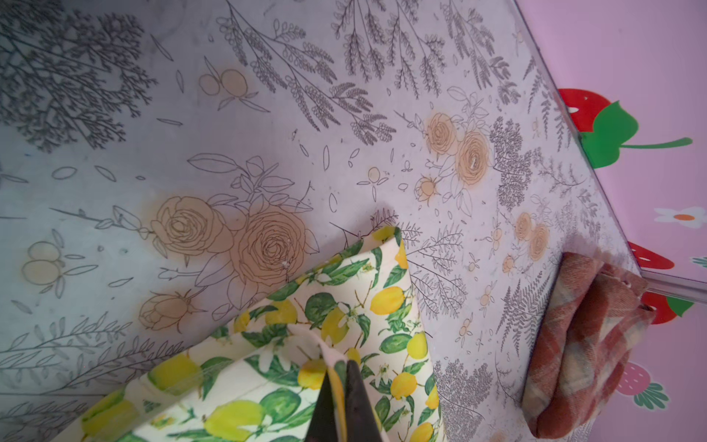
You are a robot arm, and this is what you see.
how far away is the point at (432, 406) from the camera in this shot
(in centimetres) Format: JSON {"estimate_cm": 20.7}
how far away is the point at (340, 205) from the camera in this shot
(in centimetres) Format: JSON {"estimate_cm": 15.3}
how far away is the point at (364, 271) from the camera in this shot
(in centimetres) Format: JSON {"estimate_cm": 15.5}
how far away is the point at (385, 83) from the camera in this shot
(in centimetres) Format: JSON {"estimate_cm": 15.4}
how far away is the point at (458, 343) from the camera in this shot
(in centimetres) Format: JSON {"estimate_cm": 23.4}
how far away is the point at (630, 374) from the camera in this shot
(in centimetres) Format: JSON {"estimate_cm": 51.9}
